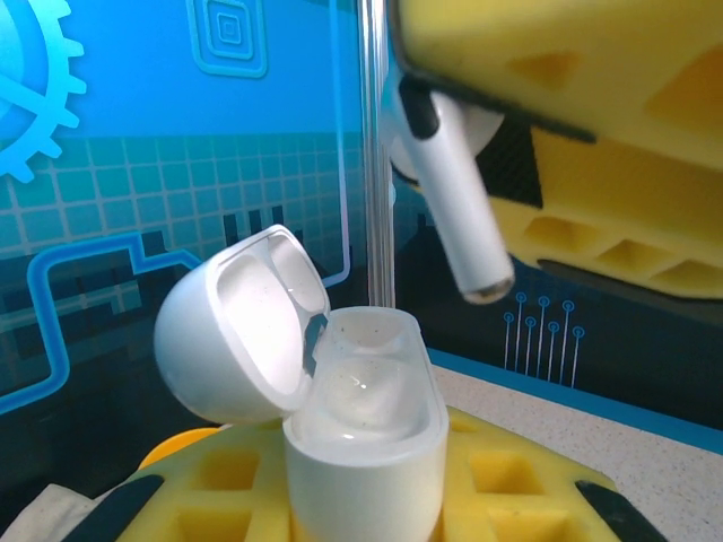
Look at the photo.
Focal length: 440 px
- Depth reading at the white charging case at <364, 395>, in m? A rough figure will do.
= 0.06
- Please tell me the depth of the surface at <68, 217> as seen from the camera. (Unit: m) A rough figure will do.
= 0.46
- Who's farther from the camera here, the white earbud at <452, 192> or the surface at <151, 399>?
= surface at <151, 399>
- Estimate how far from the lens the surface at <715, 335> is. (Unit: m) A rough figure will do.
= 0.56
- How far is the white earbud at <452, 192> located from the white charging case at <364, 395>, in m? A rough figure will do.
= 0.03
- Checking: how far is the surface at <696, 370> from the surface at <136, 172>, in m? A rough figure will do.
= 0.76
